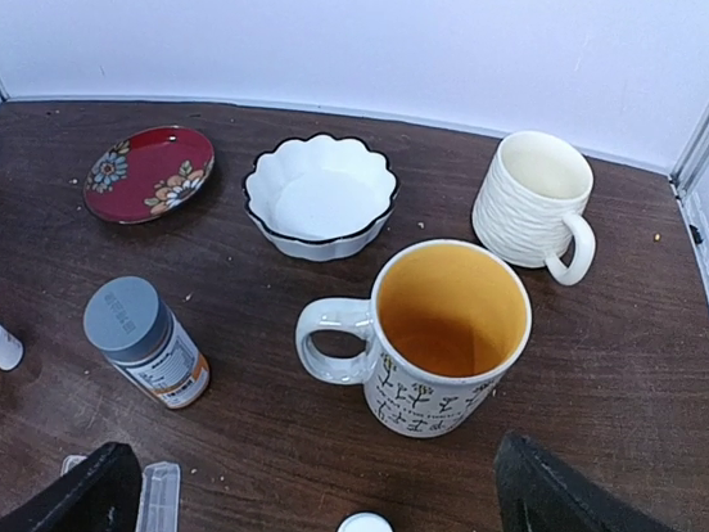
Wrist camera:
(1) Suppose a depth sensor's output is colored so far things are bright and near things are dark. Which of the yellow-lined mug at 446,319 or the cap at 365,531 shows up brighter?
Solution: the yellow-lined mug
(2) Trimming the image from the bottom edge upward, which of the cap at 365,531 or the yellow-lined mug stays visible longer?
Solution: the yellow-lined mug
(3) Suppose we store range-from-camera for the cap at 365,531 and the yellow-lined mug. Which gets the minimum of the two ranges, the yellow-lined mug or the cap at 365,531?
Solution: the cap
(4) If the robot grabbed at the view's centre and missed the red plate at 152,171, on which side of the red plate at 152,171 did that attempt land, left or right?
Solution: right
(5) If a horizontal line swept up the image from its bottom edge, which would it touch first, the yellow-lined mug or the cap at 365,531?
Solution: the cap
